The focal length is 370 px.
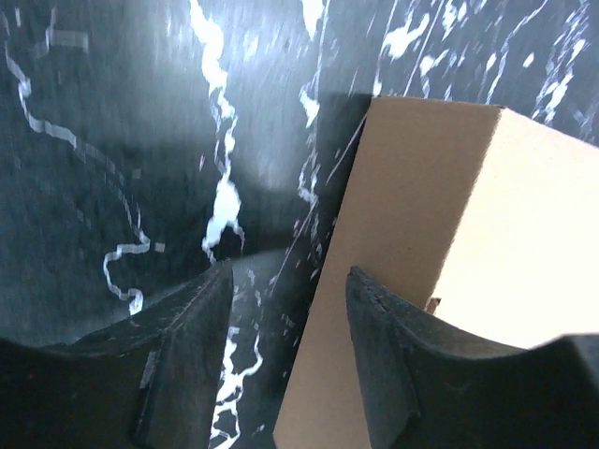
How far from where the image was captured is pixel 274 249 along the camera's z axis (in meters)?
0.163

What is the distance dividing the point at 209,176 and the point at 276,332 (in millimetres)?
89

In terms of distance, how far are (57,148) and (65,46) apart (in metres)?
0.030

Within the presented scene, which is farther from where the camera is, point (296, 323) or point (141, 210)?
point (296, 323)

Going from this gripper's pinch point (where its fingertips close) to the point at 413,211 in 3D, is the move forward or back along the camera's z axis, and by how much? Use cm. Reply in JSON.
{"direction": "back", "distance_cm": 2.4}

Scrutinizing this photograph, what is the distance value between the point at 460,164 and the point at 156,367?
99 mm

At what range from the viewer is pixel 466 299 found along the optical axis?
0.127m

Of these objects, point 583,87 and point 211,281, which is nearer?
point 211,281

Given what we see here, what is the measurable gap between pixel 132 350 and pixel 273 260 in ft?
0.340

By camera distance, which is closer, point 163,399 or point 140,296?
point 163,399

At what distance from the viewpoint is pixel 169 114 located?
123 mm

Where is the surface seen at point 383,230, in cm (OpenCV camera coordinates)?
(3.4, 0.1, 13.8)

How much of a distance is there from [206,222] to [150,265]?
27 mm

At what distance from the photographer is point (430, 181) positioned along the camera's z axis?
12.0 centimetres

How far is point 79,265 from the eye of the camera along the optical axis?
13.1 centimetres

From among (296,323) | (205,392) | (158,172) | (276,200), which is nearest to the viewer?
(205,392)

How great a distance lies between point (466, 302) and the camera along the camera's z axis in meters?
0.128

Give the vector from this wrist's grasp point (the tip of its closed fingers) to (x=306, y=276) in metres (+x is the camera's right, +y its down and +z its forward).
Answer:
(0.008, 0.005, 0.028)

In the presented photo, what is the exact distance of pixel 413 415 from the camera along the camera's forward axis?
0.068 metres

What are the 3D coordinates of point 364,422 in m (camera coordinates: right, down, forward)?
(0.029, 0.078, 0.145)

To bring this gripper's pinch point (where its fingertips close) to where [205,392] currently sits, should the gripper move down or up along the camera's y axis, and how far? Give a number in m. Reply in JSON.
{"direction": "down", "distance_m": 0.030}

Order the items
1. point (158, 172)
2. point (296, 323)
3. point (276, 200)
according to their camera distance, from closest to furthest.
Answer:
point (158, 172), point (276, 200), point (296, 323)

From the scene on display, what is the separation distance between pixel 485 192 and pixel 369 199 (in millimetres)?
46

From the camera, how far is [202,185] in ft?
0.453

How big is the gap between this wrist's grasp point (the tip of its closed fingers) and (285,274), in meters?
0.023

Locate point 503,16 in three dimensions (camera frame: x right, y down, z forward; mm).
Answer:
(95, -96, 164)

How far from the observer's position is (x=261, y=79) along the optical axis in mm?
131
